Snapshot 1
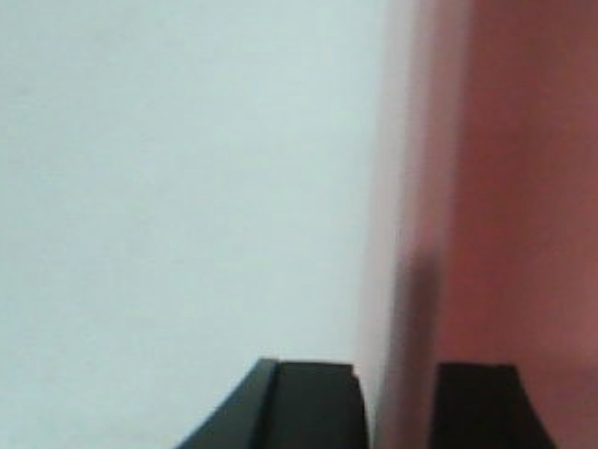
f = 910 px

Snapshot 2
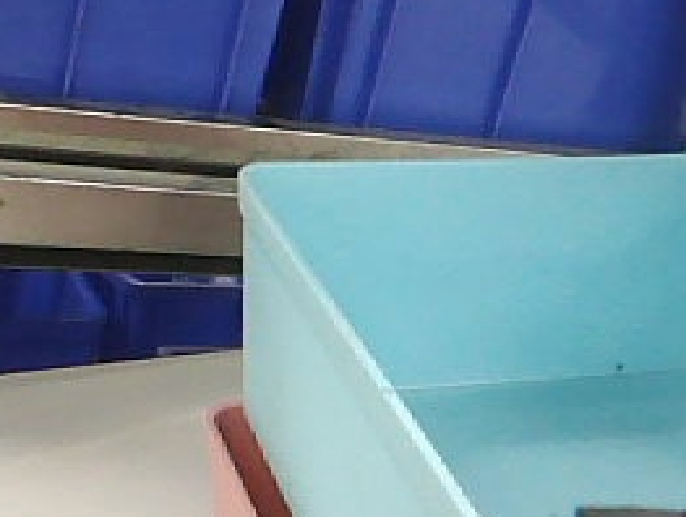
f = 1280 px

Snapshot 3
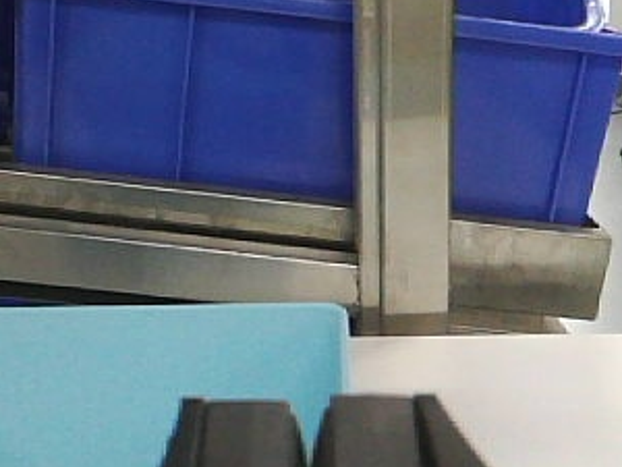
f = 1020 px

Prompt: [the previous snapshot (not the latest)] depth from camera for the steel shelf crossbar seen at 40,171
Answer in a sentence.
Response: The estimated depth of the steel shelf crossbar seen at 40,171 from the camera is 27.7 inches.

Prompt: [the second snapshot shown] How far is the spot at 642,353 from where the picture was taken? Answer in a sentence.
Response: Measured from the camera, the spot at 642,353 is 21.2 inches away.

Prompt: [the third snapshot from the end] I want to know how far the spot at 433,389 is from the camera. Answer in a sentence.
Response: Along the camera's viewing axis, the spot at 433,389 is 4.0 inches out.

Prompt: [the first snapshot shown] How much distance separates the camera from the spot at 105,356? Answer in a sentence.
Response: The z-distance from the camera to the spot at 105,356 is 7.7 inches.

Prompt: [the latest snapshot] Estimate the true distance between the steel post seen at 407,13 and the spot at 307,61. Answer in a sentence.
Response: The distance from the steel post seen at 407,13 to the spot at 307,61 is 3.8 inches.

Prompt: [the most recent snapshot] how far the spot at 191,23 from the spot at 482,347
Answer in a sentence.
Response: The spot at 191,23 and the spot at 482,347 sit about 11.8 inches from each other.

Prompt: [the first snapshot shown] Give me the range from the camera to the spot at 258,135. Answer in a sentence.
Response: Measured from the camera, the spot at 258,135 is 7.4 inches away.

